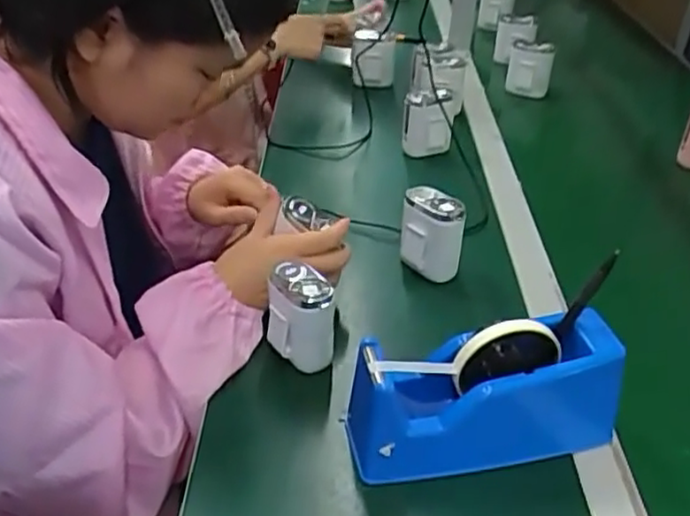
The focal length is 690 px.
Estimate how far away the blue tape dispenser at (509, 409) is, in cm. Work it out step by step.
Edges: (346, 417), (622, 379)
True size ≈ 21.3 cm
Apparent size = sqrt((622 - 346)^2 + (417 - 379)^2) = 279 px
Depth = focal length * true size / apparent size = 690 * 21.3 / 279 = 52.7 cm
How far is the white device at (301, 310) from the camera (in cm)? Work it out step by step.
Edges: (303, 262), (299, 370)
True size ≈ 9.5 cm
Apparent size = sqrt((303 - 299)^2 + (370 - 262)^2) = 108 px
Depth = focal length * true size / apparent size = 690 * 9.5 / 108 = 60.7 cm
